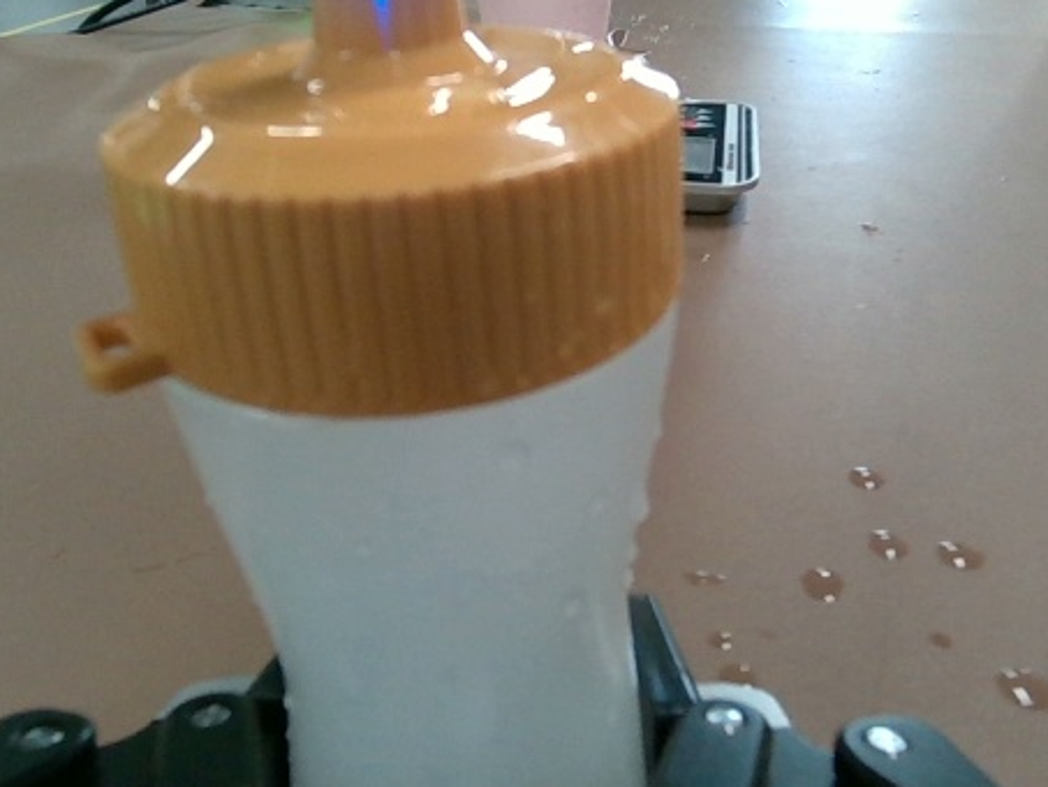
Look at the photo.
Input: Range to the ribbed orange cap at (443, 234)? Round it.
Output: 8 cm
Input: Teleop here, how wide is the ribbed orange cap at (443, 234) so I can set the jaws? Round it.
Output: 3 cm
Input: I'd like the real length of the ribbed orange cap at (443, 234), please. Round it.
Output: 6 cm
